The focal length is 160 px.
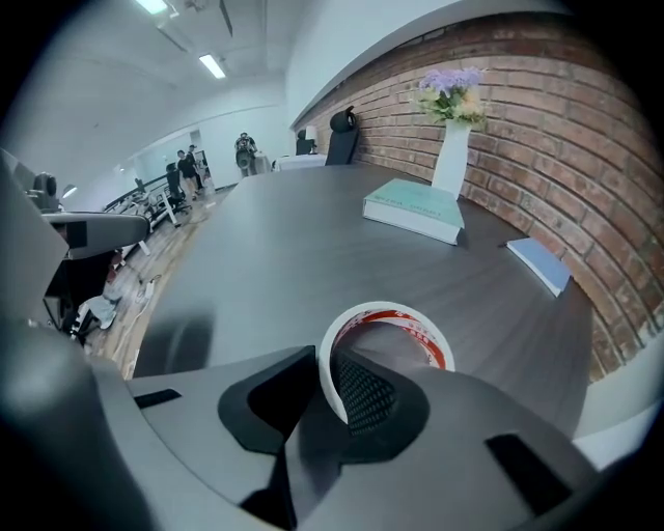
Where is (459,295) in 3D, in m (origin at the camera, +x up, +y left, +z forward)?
(-0.027, -0.138, 0.137)

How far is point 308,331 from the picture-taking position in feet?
0.392

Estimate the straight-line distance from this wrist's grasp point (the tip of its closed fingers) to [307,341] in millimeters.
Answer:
12

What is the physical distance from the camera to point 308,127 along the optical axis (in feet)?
4.970

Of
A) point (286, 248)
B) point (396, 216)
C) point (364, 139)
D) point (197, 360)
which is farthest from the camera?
point (364, 139)

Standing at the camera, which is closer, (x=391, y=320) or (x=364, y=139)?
(x=391, y=320)

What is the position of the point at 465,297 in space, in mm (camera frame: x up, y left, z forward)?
(-29, -145, 134)

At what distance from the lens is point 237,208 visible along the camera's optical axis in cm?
33.9

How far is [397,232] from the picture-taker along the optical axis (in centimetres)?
22.8

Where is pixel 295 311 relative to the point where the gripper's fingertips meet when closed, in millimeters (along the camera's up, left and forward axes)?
(16, 23, 27)

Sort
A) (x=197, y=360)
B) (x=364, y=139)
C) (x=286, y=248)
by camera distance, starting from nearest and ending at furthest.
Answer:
(x=197, y=360), (x=286, y=248), (x=364, y=139)

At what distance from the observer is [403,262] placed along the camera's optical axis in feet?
0.579

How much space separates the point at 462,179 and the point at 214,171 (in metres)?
5.169

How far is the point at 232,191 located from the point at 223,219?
1.008 feet

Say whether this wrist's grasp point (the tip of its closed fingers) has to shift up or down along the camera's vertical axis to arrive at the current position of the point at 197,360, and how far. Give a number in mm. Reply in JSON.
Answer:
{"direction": "down", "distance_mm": 22}

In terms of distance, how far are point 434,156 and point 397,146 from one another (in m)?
0.245

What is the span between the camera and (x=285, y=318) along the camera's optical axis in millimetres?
128

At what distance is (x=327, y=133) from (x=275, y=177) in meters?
1.386

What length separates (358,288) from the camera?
0.494 ft

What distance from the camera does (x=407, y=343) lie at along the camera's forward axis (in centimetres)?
11.8

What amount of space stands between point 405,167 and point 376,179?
0.304 meters

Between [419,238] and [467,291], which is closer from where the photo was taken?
[467,291]

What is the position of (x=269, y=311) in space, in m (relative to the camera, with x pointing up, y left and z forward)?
(-0.037, 0.054, 0.133)

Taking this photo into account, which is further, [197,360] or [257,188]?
[257,188]

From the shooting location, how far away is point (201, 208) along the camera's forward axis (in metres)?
2.641

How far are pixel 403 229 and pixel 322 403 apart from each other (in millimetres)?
250

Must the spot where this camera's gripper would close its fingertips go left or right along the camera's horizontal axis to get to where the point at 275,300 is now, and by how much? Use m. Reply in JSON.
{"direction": "left", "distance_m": 0.044}
